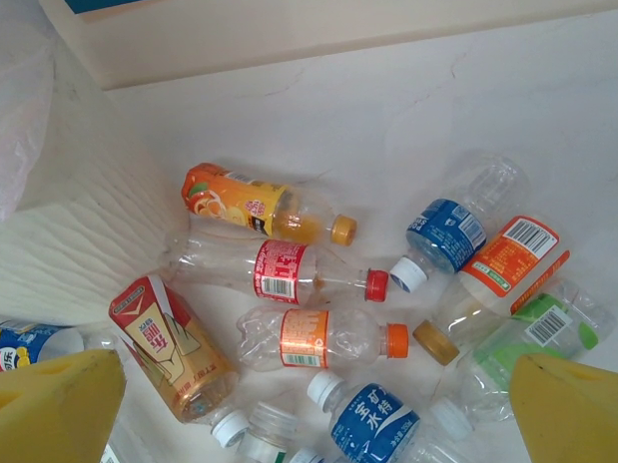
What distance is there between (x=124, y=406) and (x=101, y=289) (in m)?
0.125

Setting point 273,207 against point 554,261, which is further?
point 273,207

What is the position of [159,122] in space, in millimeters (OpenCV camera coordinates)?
(-230, -168, 599)

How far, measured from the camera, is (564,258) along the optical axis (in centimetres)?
34.2

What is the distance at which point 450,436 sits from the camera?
0.307m

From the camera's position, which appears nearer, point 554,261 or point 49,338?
point 554,261

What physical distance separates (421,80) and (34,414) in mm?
554

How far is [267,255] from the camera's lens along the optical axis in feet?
1.274

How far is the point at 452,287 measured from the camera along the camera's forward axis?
0.353 m

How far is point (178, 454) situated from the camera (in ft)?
1.231

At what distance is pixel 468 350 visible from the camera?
332mm

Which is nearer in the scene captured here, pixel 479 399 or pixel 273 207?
pixel 479 399

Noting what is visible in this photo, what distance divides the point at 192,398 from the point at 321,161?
0.307 metres

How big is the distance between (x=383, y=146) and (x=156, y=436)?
1.341ft

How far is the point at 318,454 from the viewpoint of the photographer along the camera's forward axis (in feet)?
1.149

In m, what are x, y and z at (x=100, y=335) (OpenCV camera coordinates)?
(-0.241, 0.120, 0.450)

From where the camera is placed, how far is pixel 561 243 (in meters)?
0.338

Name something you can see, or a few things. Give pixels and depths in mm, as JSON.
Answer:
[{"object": "green-labelled bottle", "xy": [532, 340], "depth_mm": 304}, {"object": "bin wall", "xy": [63, 250], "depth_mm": 327}, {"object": "red label", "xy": [284, 273], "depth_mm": 377}, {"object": "orange-juice bottle", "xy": [258, 205], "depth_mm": 419}]
